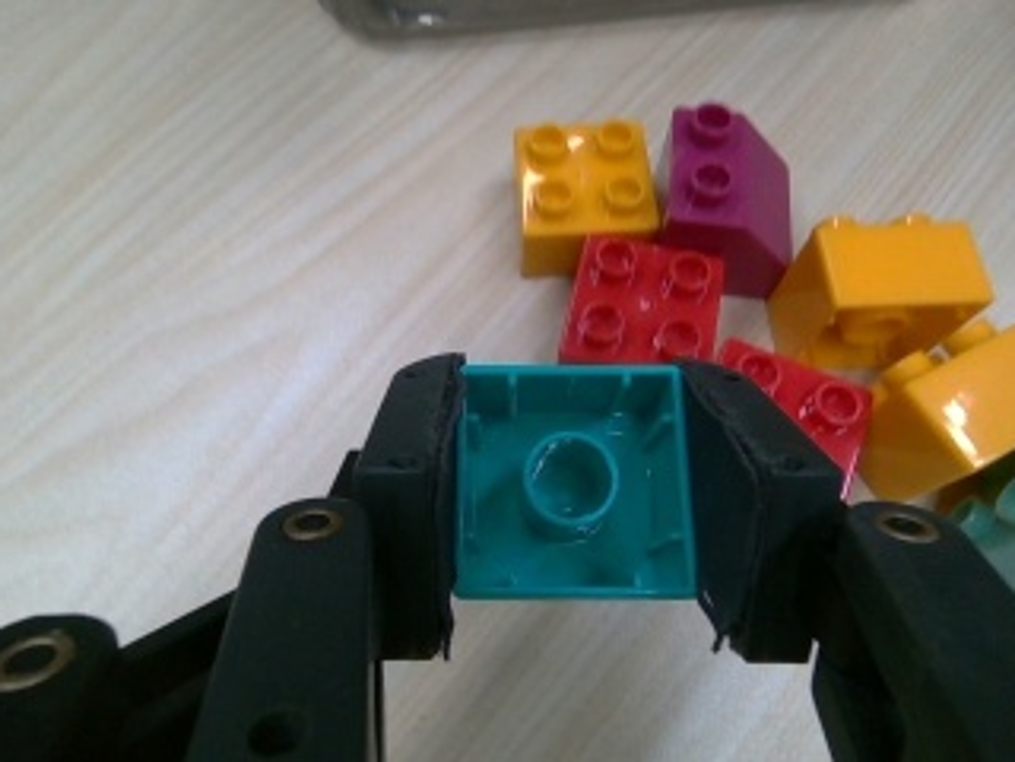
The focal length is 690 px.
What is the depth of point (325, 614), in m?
0.059
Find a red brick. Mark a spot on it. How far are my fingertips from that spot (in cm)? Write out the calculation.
Where the fingertips would meet: pixel (565, 427), depth: about 11.4 cm
Red brick: pixel (642, 300), depth: about 14.9 cm
Ahead = object depth - fingertip depth = 14.9 - 11.4 = 3.5 cm
Right of the fingertips: about 2.0 cm
Down from the fingertips: about -2.5 cm
Distance = sqrt(ahead^2 + right^2 + down^2) = sqrt(3.5^2 + 2.0^2 + (-2.5)^2) = 4.7 cm
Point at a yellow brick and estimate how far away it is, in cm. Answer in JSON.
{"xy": [588, 188], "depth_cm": 16.1}
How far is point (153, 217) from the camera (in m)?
0.184
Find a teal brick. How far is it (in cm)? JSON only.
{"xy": [572, 481], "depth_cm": 9.8}
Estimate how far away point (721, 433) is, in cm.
8.4
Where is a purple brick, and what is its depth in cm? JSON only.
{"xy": [731, 176], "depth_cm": 14.5}
